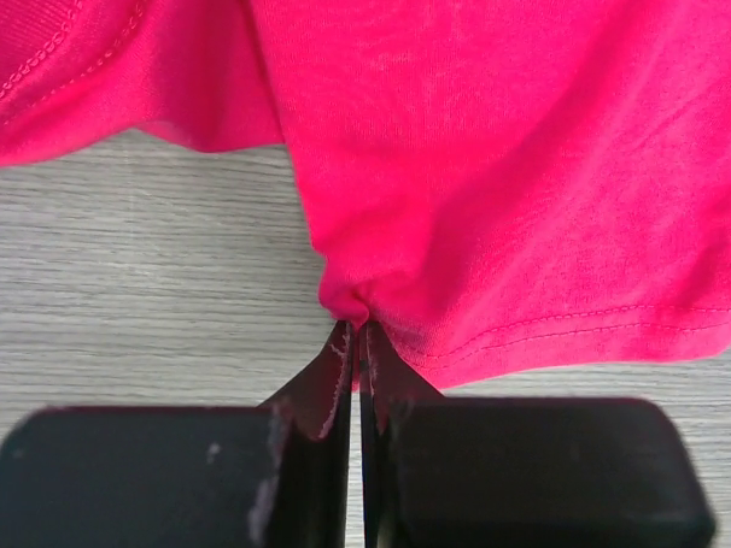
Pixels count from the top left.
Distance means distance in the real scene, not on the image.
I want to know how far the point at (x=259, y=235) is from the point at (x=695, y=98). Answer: Around 12.6 centimeters.
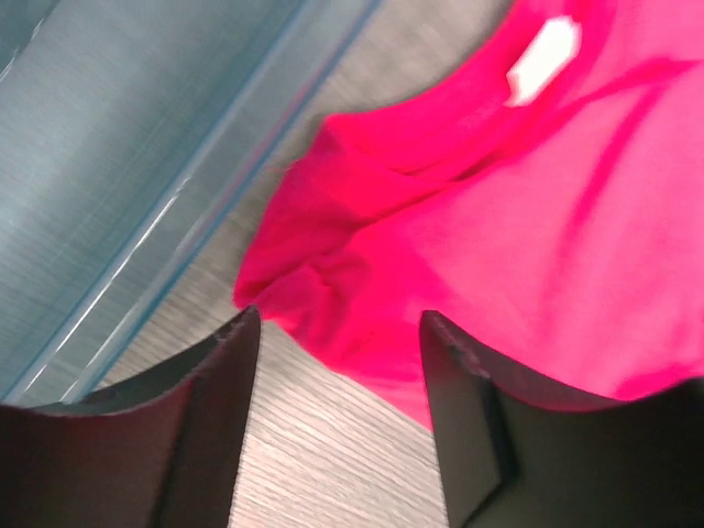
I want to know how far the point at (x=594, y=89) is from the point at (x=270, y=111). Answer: Around 14.8 centimeters.
